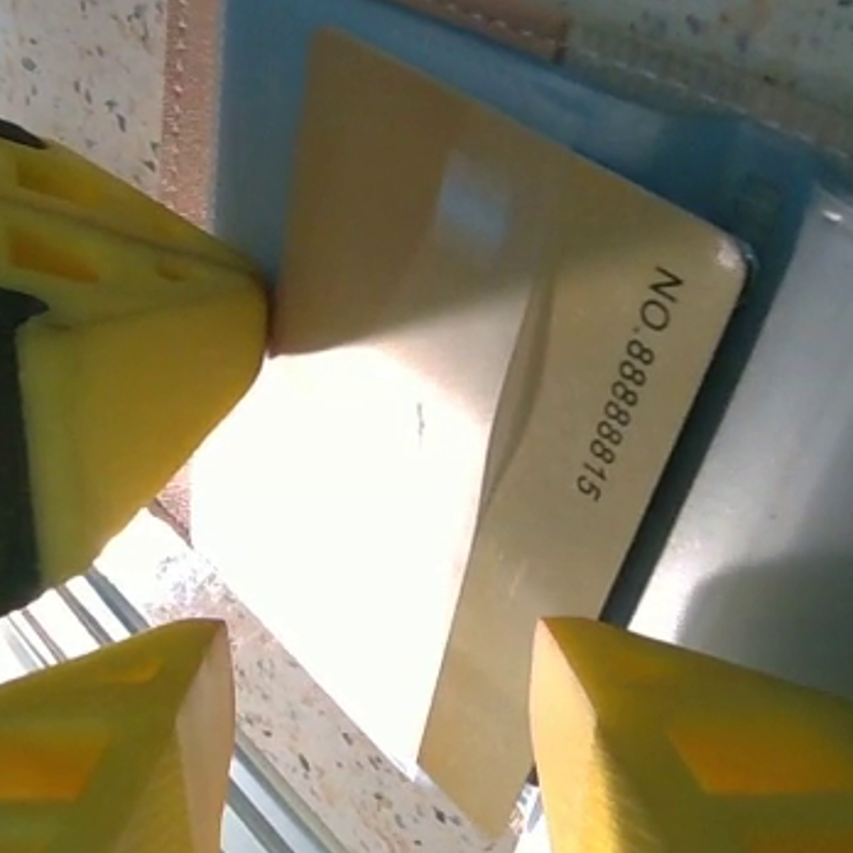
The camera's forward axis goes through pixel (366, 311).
Question: To reach the yellow credit card, what x, y, z offset in centimetres should be added to the fingertip position? Axes are the camera's: x right, y down, z forward.
Answer: (0.9, -2.0, 0.9)

